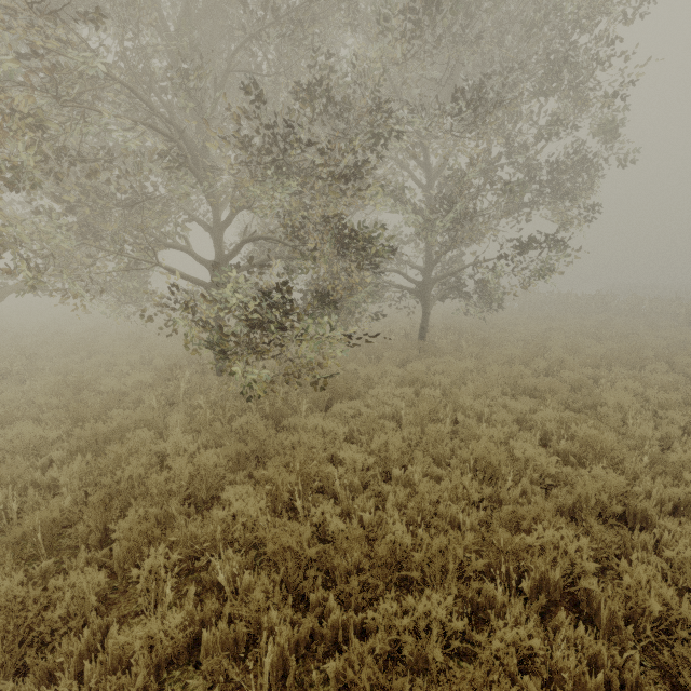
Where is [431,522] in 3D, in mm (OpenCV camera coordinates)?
(1051, 2162, 4230)

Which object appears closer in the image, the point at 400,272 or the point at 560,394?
the point at 560,394

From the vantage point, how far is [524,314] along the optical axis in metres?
22.4

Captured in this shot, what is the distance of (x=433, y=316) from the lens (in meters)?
20.5

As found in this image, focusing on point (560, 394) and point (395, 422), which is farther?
point (560, 394)

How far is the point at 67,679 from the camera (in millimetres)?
2506

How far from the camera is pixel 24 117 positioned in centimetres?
499

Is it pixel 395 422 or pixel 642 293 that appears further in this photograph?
pixel 642 293

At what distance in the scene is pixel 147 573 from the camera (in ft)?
10.8

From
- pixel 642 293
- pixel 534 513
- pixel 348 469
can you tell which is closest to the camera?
pixel 534 513

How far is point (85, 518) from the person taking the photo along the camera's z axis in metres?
3.97

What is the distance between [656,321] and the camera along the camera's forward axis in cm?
2042

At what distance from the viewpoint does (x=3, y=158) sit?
15.8ft

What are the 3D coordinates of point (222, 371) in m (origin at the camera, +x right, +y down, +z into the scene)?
(-2.27, 0.49, 6.40)

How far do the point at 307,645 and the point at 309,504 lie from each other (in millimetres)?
1719

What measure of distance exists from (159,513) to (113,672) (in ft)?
6.07

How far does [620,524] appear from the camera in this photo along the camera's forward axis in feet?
13.7

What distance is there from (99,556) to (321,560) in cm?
246

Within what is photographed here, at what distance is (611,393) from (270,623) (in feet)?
27.4

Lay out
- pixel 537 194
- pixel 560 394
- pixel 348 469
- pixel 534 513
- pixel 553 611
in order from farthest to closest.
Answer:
1. pixel 537 194
2. pixel 560 394
3. pixel 348 469
4. pixel 534 513
5. pixel 553 611

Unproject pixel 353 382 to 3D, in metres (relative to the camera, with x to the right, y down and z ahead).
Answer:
(0.21, 0.96, 8.90)

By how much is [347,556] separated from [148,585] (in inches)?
76.0
